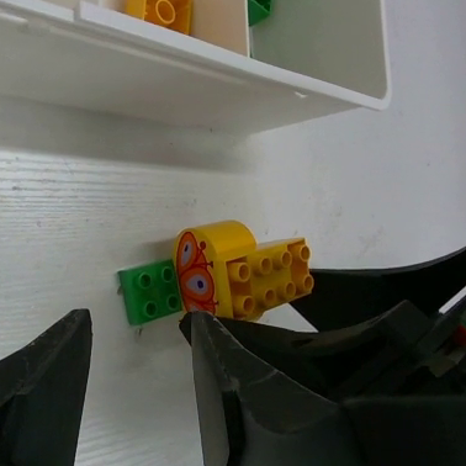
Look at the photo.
(1) If you average the pixel positions of the yellow lego at column 159, row 3 and the yellow-orange lego at column 231, row 276, is the result to the right or left of the yellow lego at column 159, row 3?
Solution: Right
(2) Suppose the green brick at column 152, row 295 is centered in the frame; which way should the camera turn to center the yellow-orange lego at column 231, row 276 instead, left or right?
Solution: Right
(3) If the image were displayed upside down on a monitor, which of the yellow lego at column 159, row 3 or the yellow-orange lego at column 231, row 276 would a viewer see further down the screen?
Solution: The yellow lego
